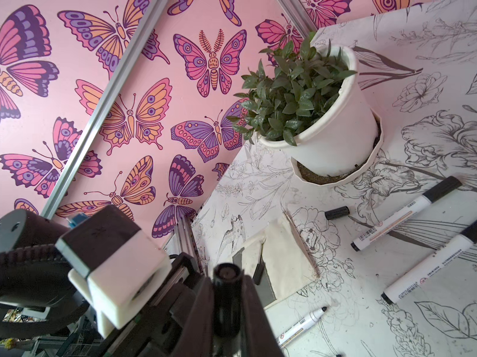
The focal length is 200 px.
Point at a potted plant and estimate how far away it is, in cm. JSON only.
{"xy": [309, 117], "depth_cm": 27.4}
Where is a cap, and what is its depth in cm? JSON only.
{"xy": [450, 182], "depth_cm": 23.6}
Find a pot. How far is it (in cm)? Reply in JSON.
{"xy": [333, 146], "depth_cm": 29.3}
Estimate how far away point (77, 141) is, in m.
0.57
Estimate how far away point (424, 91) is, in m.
0.31
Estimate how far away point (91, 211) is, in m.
0.65
